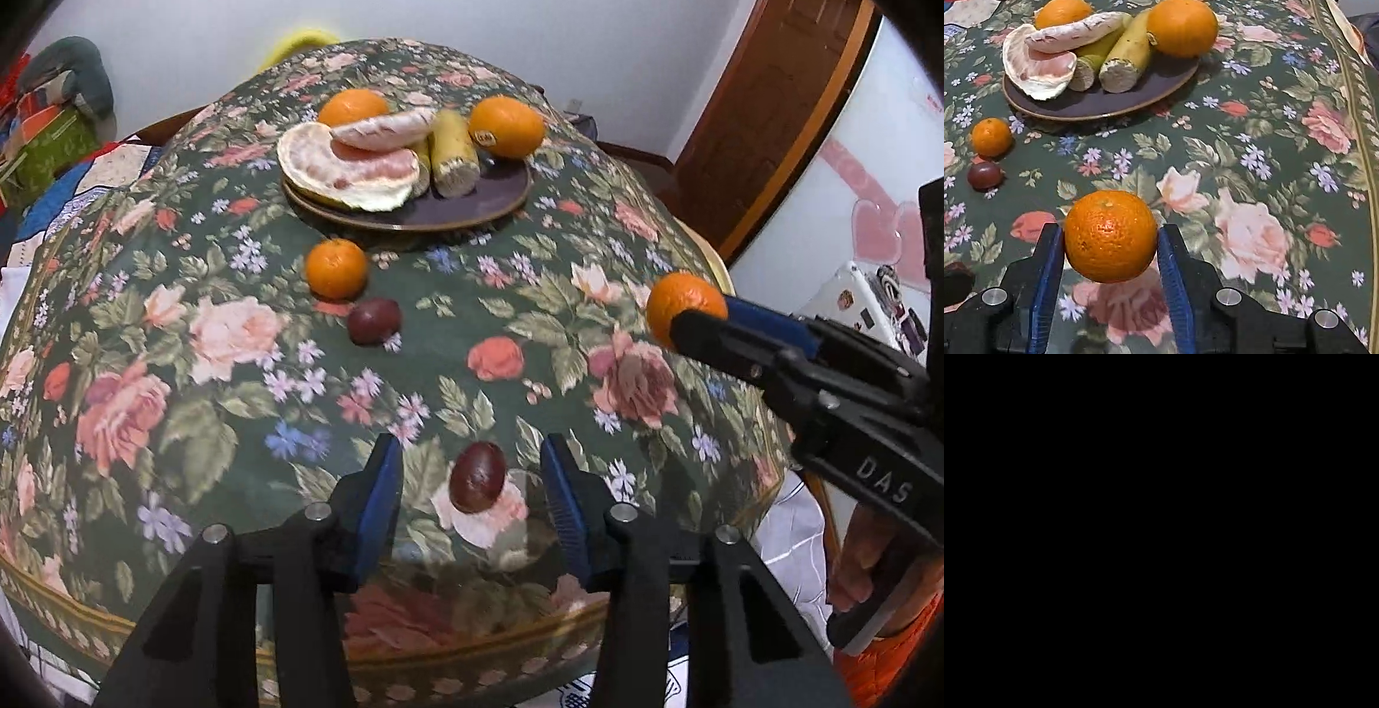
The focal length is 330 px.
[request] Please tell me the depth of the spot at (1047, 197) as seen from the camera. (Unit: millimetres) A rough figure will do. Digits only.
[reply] 211
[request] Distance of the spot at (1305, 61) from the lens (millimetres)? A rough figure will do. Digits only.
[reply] 321
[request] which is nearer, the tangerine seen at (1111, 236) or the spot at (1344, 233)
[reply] tangerine seen at (1111, 236)
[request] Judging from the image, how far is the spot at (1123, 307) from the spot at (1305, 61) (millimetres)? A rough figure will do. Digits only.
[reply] 303
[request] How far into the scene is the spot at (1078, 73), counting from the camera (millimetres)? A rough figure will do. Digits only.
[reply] 278
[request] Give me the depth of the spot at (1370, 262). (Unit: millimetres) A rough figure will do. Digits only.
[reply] 192
